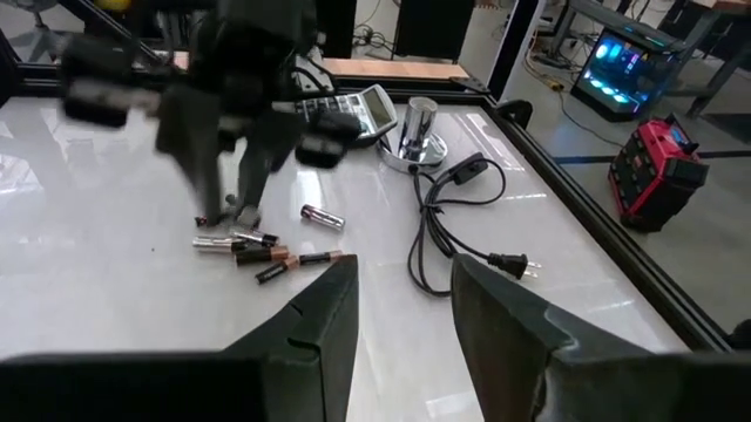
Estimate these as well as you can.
what sideways move puts the gripper in line with the plug at 509,265? Use cm. Number only. Positive means right.
Answer:
12.5
What's the forward offset of the plug at 509,265 from the fingertips along the tool axis? Use cm. Number only.
Answer:
24.5
